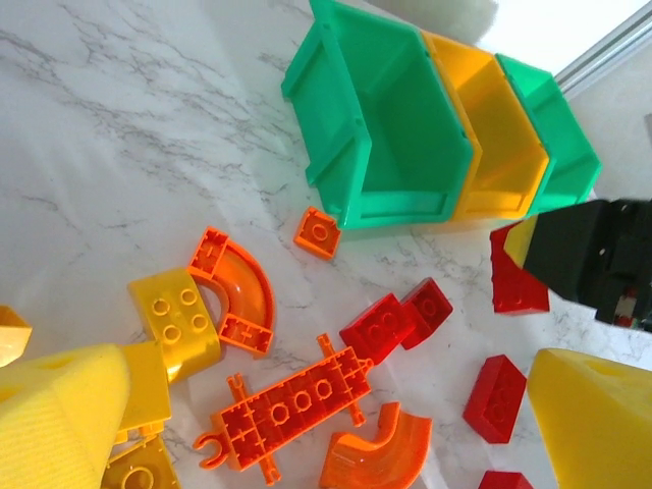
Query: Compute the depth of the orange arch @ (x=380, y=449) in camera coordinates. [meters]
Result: Estimated at 0.256 meters.
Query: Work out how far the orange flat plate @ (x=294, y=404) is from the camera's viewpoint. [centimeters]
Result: It's roughly 23.0 centimeters from the lens.
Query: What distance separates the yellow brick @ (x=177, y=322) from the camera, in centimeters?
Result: 22.0 centimeters, roughly.
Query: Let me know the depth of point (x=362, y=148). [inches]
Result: Approximately 10.9 inches.
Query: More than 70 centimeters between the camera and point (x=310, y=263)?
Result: no
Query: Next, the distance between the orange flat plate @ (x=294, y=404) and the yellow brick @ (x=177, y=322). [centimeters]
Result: Roughly 8.2 centimeters in a straight line.
